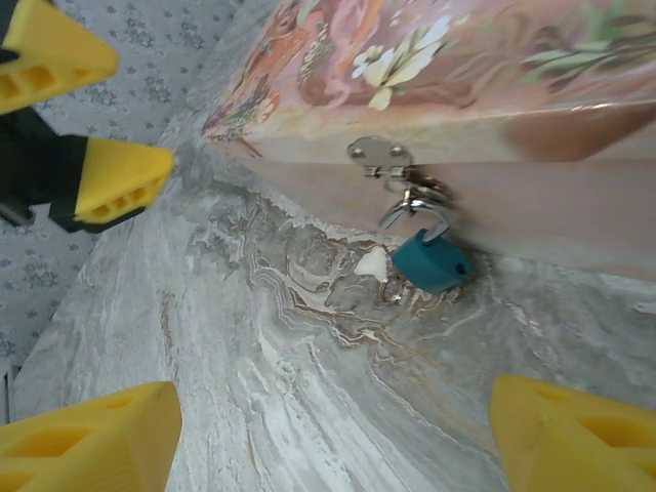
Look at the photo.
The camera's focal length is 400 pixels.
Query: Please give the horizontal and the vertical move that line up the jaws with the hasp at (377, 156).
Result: right by 14mm; up by 45mm
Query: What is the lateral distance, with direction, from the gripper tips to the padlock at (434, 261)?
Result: right by 38mm
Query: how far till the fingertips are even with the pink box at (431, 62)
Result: 46mm
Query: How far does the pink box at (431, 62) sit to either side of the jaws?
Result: right by 26mm
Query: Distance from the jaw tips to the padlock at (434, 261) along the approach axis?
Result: 62mm
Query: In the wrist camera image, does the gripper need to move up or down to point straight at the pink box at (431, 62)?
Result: up
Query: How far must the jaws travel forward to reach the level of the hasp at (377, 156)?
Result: 51mm
